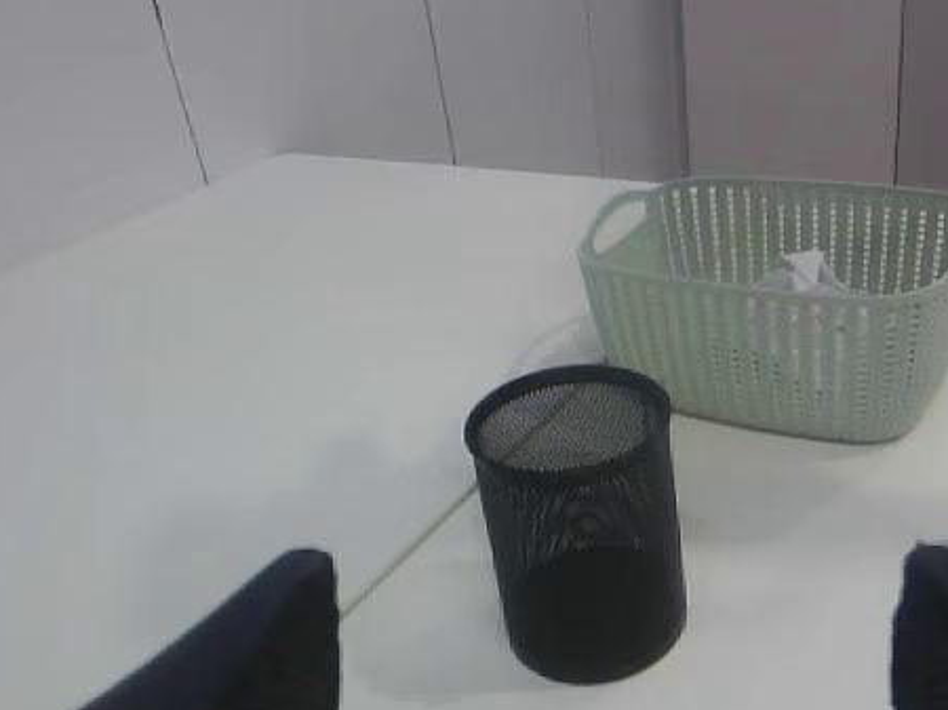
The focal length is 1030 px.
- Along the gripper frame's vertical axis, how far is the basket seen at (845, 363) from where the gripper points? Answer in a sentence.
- The gripper's vertical error to the basket seen at (845, 363), expressed in its own frame, is 12.3cm down.
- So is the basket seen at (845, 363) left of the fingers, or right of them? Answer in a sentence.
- To reach the basket, the hand has to go right.
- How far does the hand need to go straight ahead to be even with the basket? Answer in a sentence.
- Counting only the direction the gripper points, the basket is ahead of the jaw tips by 38.8cm.
